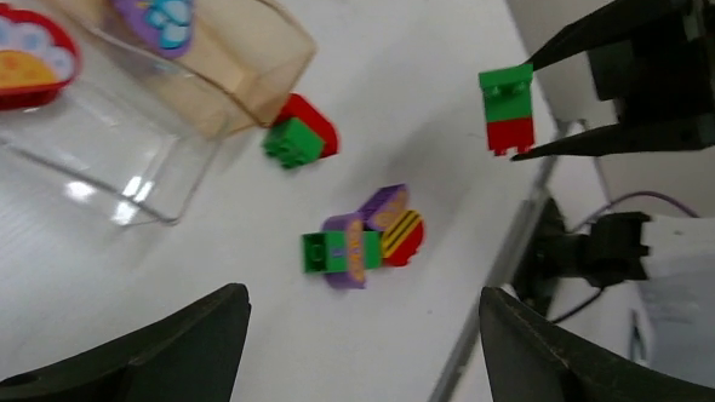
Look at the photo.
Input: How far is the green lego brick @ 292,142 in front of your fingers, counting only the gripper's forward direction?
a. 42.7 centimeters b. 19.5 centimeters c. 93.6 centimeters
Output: b
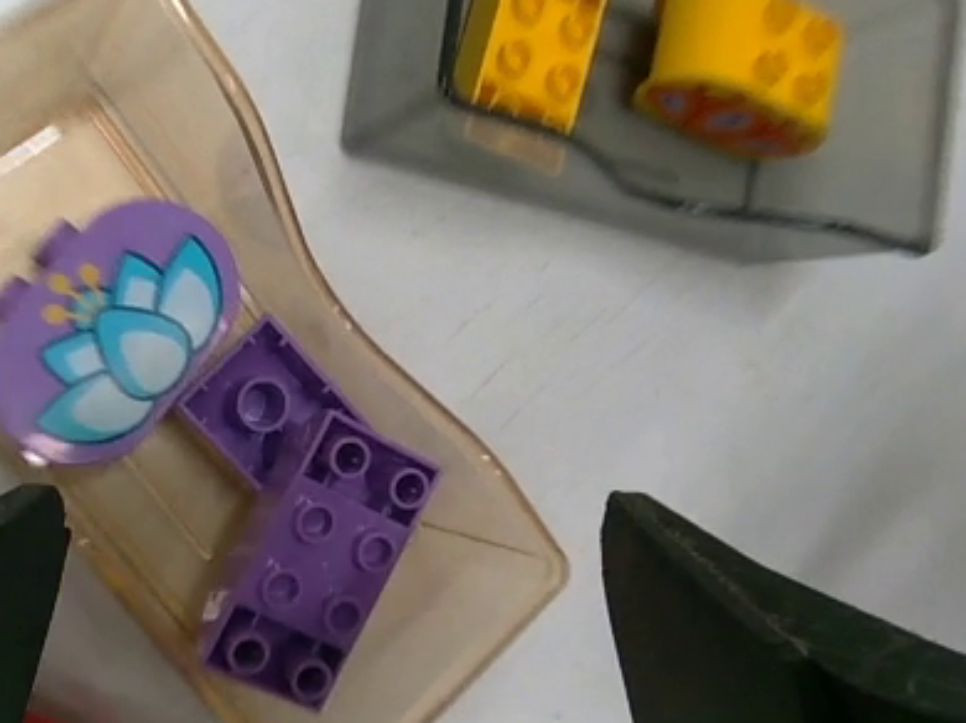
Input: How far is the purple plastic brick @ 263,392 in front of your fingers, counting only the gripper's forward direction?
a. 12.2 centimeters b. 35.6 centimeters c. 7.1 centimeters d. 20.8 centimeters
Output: c
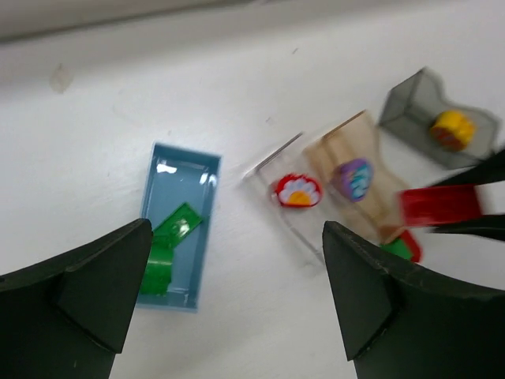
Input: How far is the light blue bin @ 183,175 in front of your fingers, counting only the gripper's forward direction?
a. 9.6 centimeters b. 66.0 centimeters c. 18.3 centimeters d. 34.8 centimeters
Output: c
